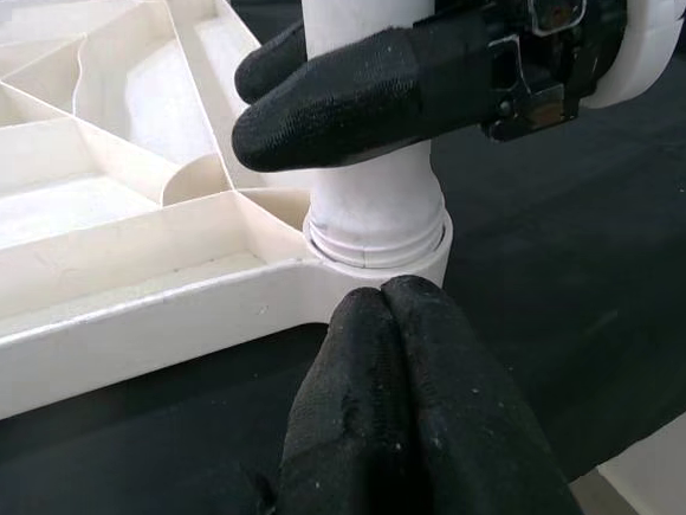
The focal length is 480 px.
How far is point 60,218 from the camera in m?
0.235

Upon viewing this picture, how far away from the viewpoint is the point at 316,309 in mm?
171

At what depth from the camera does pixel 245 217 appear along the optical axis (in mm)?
188

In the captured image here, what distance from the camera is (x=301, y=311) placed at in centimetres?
17.2

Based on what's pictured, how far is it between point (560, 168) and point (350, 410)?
9.44 inches

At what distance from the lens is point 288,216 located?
18.8 cm

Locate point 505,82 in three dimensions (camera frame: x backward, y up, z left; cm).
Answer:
(-10.9, 4.1, -3.8)

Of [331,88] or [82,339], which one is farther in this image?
[82,339]

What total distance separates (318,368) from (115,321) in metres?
0.096

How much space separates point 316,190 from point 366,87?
0.176ft

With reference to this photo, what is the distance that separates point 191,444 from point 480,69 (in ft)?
0.456

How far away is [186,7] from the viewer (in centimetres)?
42.4

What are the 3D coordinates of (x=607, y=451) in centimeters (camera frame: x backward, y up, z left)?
(-17.5, -7.2, -9.8)

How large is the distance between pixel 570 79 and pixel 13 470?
194 mm

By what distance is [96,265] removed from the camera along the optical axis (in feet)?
0.600

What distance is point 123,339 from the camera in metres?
0.151

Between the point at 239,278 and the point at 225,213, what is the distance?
0.044 metres

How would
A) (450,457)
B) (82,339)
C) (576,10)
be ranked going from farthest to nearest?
(82,339)
(576,10)
(450,457)

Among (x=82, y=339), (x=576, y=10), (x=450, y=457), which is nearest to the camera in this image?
(x=450, y=457)

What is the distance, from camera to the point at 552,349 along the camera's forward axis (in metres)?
0.177

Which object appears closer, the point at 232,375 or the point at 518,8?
the point at 518,8

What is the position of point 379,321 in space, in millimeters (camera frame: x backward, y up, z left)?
(-77, -10, -6)

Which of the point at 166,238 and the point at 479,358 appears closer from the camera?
the point at 479,358
